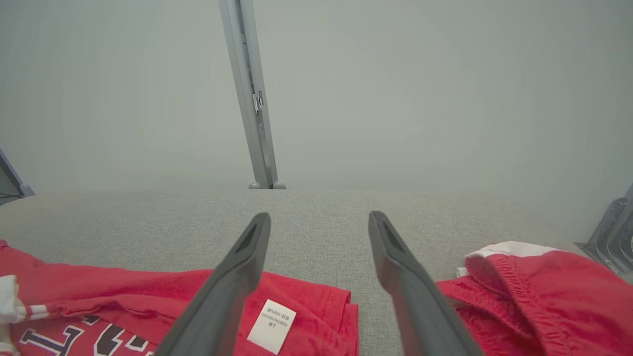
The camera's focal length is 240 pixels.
* **pixel [522, 323] → the bunched red cloth near [534, 291] length:** 3 centimetres
* **point-to-point distance pixel [250, 184]–pixel [103, 195]:** 37 centimetres
* **pixel [453, 243] → pixel [400, 268] length:** 26 centimetres
